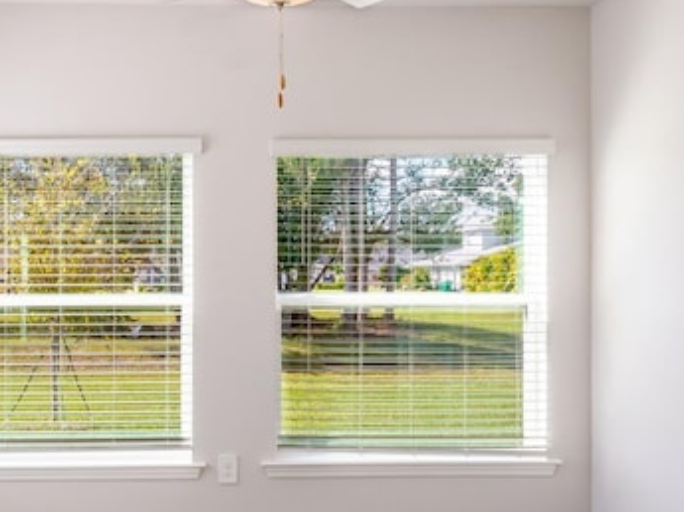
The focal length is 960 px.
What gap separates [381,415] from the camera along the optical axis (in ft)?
15.2

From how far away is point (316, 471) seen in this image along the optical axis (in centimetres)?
448

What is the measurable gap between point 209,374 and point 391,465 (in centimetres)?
97

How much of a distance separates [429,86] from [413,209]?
22.9 inches

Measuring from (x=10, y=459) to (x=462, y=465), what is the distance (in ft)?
7.02

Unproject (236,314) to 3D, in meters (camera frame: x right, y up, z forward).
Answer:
(-0.49, -0.27, 4.46)

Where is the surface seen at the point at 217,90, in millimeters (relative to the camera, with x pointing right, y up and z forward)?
(-584, 769, 4491)

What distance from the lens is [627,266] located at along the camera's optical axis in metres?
4.39

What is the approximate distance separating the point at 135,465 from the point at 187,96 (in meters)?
1.73

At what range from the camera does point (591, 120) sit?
15.5 feet

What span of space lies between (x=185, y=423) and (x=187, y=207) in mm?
1021

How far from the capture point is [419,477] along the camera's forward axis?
4.57 metres

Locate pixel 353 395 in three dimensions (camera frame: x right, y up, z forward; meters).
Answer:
(0.06, -0.67, 4.62)

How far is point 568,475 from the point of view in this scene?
4.66 m

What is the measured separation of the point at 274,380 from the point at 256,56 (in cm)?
151

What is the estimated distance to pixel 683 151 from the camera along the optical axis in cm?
398

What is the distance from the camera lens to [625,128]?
443cm

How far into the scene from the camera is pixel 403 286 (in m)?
4.65
